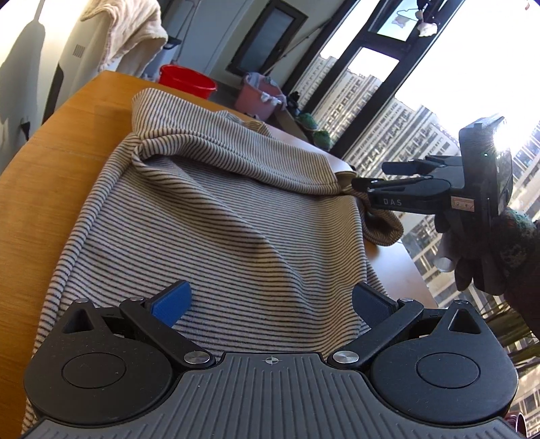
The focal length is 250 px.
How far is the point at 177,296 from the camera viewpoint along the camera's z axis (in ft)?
0.375

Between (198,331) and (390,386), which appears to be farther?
(198,331)

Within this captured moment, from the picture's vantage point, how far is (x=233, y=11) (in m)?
1.747

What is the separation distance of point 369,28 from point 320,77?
0.716 metres

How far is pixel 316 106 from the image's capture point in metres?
1.984

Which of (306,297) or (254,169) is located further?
(254,169)

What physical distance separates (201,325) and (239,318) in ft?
0.090

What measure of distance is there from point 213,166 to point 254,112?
1947 millimetres

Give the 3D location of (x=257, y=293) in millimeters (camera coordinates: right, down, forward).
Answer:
(-9, 49, 170)

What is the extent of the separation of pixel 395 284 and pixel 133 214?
0.330 meters

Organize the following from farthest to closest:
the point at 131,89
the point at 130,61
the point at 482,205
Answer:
the point at 130,61
the point at 131,89
the point at 482,205

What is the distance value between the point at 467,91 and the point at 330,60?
4.836 feet

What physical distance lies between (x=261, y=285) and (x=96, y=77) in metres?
0.394

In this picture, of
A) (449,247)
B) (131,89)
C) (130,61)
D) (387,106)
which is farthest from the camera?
(387,106)

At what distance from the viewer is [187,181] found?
19.3cm

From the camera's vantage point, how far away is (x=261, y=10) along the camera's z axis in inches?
71.33

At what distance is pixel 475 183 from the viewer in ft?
0.528

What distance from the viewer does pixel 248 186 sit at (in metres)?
0.265

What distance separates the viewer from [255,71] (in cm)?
230.6

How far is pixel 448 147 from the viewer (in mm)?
1026

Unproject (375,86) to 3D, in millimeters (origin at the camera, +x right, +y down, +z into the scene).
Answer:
(726, -935, 1459)

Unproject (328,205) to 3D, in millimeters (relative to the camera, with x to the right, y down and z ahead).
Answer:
(72, -22, 311)

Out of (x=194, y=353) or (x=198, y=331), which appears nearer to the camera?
(x=194, y=353)
